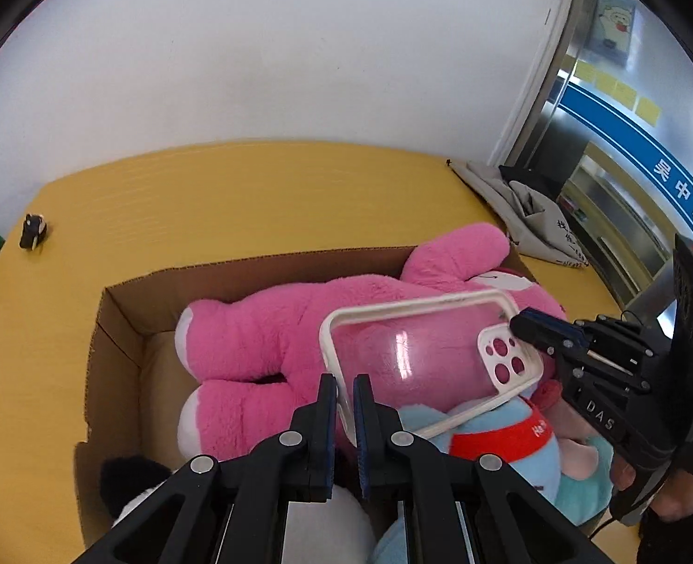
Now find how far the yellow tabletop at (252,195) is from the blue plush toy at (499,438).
0.452 metres.
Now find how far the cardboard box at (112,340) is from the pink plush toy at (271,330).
0.137 metres.
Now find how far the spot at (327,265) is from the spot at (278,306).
0.073 metres.
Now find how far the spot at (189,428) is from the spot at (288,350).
0.093 metres.
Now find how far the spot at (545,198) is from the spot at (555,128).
0.308 metres.
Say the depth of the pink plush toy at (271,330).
0.201 metres.
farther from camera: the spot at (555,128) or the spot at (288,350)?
The spot at (555,128).
